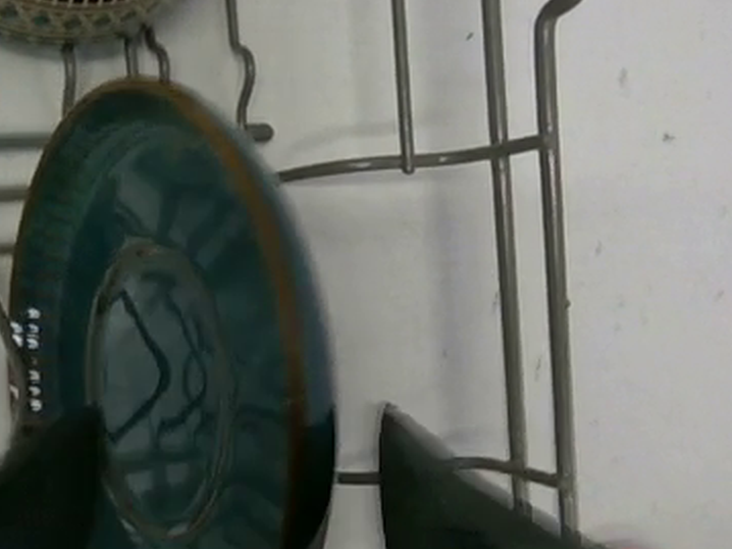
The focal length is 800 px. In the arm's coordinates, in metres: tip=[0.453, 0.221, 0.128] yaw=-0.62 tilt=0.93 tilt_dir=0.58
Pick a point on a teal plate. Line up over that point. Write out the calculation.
Teal plate: pixel (168, 313)
Spot straight below the gripper: (234, 429)
Gap right in the image ≈ -0.007 m
Gap up in the image ≈ 0.022 m
Image right, in the arm's axes = (cos(yaw), sin(yaw)) = (cos(-0.62), sin(-0.62)) = (0.814, -0.581)
Image up, in the arm's axes = (-sin(yaw), cos(yaw)) = (0.581, 0.814)
Move = gap right · image right + gap up · image up = -0.007 · (0.814, -0.581) + 0.022 · (0.581, 0.814) = (0.007, 0.022) m
New position = tip + move = (0.453, 0.221) + (0.007, 0.022) = (0.460, 0.243) m
Distance to move = √(0.007² + 0.022²) = 0.023 m
Lined up already (within 0.02 m)? 0.023 ≥ 0.02, so no
